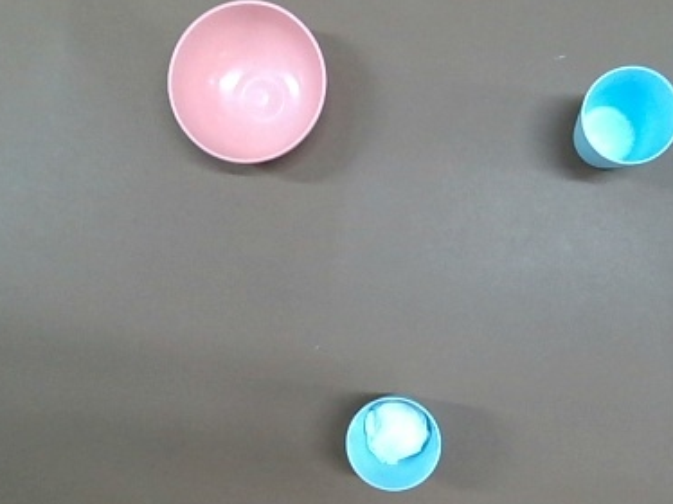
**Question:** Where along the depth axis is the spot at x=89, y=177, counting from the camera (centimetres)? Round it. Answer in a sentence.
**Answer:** Measured from the camera, the spot at x=89, y=177 is 66 cm away.

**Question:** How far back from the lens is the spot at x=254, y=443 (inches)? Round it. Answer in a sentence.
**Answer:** Relative to the camera, the spot at x=254, y=443 sits at a depth of 25 in.

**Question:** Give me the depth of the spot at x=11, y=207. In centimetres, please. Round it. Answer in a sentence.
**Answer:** The z-distance from the camera to the spot at x=11, y=207 is 67 cm.

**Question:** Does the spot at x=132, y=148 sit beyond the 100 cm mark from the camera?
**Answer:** No

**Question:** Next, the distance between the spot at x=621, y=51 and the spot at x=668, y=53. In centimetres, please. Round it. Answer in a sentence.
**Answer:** Between the spot at x=621, y=51 and the spot at x=668, y=53, the distance is 4 cm.

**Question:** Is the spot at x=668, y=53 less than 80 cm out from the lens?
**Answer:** Yes

